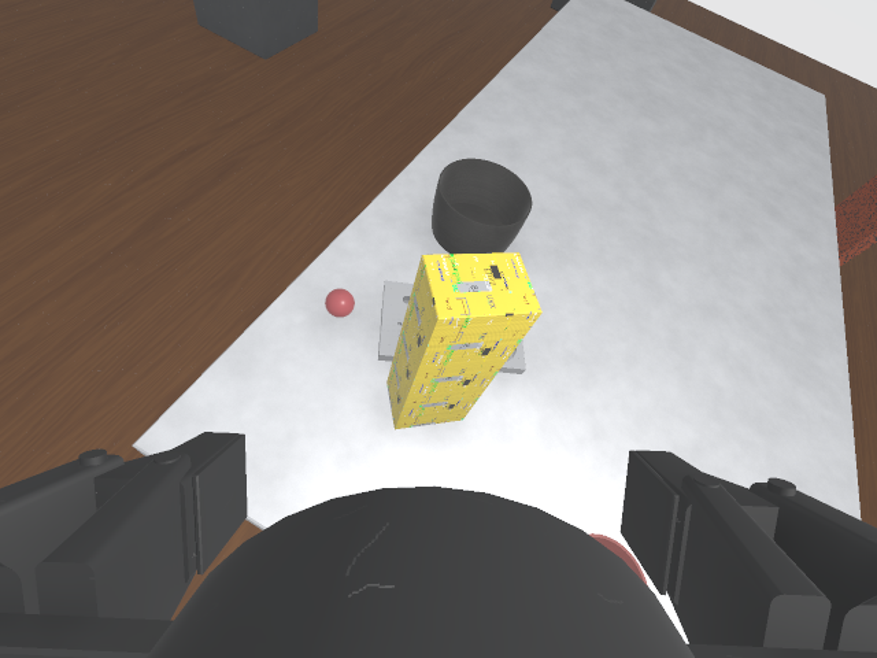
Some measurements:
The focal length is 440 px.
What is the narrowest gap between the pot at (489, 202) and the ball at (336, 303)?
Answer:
16 cm
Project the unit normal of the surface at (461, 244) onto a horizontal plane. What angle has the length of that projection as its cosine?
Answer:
6°
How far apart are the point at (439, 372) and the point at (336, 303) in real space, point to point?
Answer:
19 cm
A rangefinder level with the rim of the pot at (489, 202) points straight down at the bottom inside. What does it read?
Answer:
7 cm
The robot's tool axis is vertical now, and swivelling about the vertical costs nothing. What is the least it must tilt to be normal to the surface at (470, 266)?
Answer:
0°
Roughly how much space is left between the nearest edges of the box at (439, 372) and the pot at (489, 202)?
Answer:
18 cm
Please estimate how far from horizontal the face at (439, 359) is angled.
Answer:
90°
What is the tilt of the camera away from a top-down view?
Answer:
34°
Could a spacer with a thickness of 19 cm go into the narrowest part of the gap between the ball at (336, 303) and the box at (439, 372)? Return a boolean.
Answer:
False
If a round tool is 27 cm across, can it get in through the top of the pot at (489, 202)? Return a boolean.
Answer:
False
